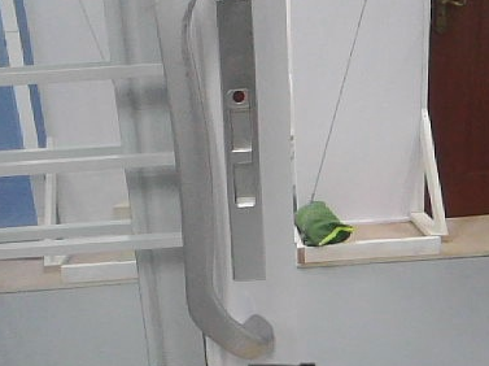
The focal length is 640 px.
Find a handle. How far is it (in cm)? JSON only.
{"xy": [249, 340], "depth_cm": 52.9}
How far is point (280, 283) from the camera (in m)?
0.529
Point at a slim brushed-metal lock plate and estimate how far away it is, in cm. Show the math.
Position in the image: (235, 24)
Endpoints: (225, 140), (257, 138)
Apparent size = √((257 − 225)² + (140 − 138)²) = 32 px
True size ≈ 2.5 cm
Depth = focal length × true size / apparent size = 640 × 2.5 / 32 = 50.0 cm
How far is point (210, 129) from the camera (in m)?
0.484
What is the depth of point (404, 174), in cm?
310.8
